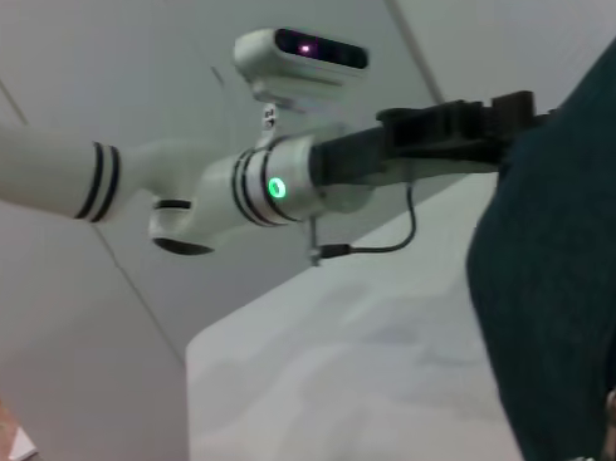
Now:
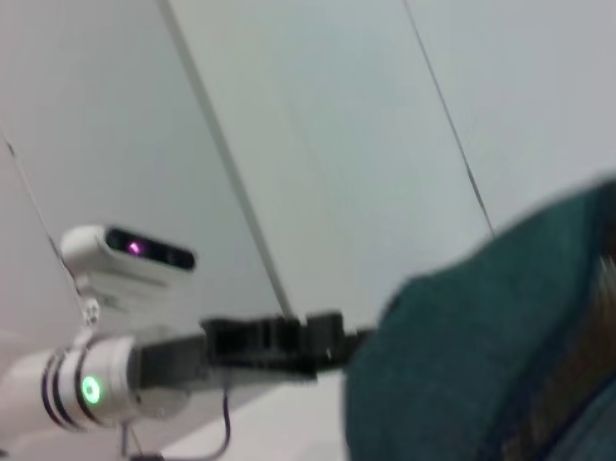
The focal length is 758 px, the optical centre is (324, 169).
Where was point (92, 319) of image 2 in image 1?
[270, 122]
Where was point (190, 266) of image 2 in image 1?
[363, 63]
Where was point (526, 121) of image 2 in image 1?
out of view
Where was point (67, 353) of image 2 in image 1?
[251, 156]
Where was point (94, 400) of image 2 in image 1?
[281, 198]
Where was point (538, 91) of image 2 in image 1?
out of view
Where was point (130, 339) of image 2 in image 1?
[309, 139]
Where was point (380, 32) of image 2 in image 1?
out of view
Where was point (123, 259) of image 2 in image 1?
[296, 61]
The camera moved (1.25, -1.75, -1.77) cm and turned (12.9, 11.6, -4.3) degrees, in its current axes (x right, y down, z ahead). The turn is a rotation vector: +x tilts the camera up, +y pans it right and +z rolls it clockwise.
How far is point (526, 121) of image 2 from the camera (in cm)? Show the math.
Match in image 1: out of view, so can't triangulate
Estimated depth ≈ 66.4 cm
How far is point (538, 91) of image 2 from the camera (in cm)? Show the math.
Match in image 1: out of view, so can't triangulate
Estimated depth ≈ 63.3 cm
